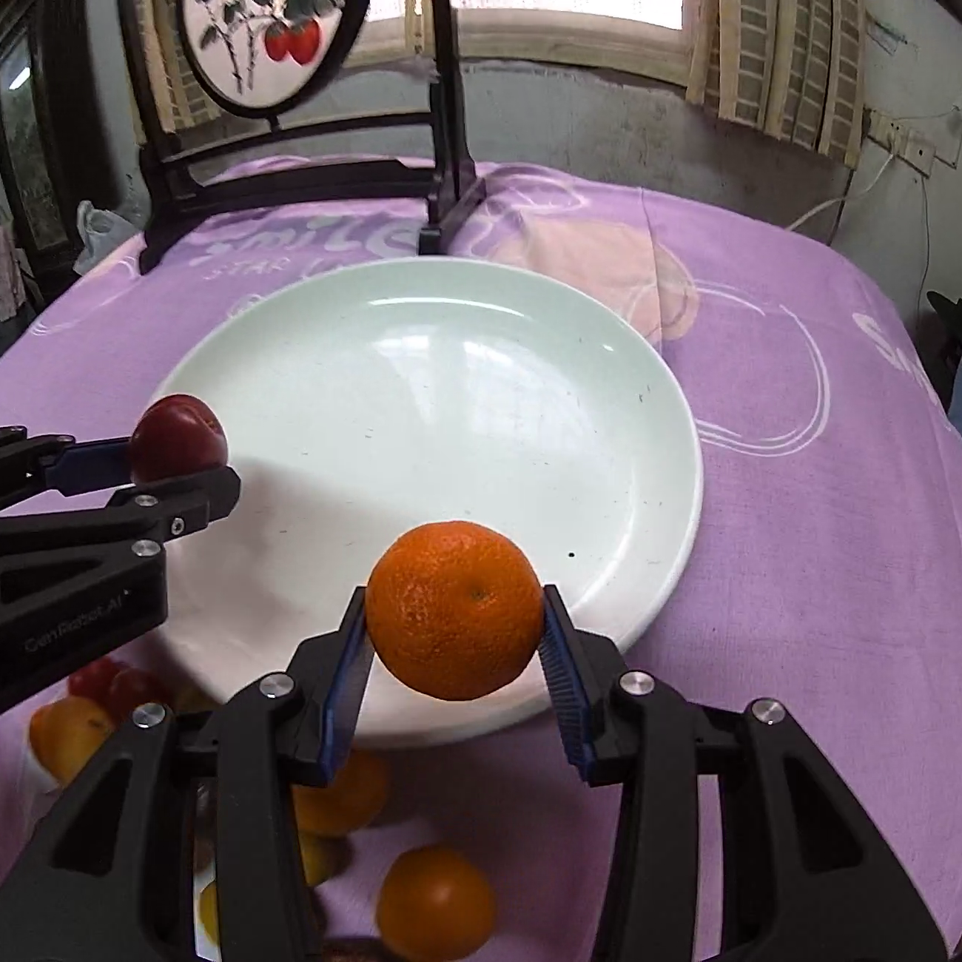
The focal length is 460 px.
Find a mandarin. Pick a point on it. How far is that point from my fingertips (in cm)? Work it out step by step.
Where the fingertips would meet: pixel (463, 608), depth ≈ 12.9 cm
Mandarin: pixel (454, 596), depth ≈ 9.4 cm
Forward = object depth − fingertip depth = 9.4 − 12.9 = -3.5 cm
Right of the fingertips ≈ -0.2 cm
Down from the fingertips ≈ -1.3 cm
Straight-line distance = √(forward² + right² + down²) = √((-3.5)² + (-0.2)² + (-1.3)²) = 3.7 cm
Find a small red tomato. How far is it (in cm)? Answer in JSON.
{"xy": [178, 436], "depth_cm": 13.3}
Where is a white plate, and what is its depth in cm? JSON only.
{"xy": [380, 399], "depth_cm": 22.2}
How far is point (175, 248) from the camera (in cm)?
39.4
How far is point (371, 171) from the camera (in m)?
0.327
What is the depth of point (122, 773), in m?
0.046
